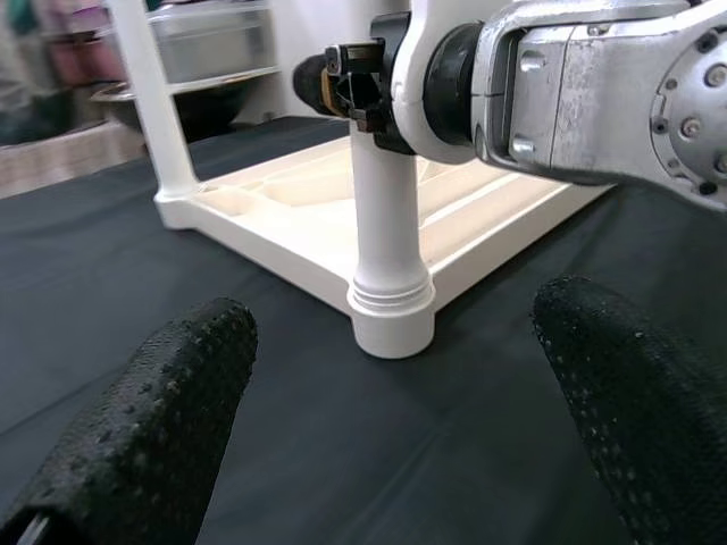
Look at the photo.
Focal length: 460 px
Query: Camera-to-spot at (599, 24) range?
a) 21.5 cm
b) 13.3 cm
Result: b)
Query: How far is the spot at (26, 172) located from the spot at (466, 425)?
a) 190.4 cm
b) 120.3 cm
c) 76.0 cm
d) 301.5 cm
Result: b)
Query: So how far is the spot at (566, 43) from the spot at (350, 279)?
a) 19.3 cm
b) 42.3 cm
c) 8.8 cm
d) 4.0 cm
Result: a)
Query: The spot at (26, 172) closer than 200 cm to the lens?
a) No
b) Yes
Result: b)
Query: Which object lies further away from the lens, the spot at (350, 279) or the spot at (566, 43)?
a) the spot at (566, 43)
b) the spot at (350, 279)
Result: b)
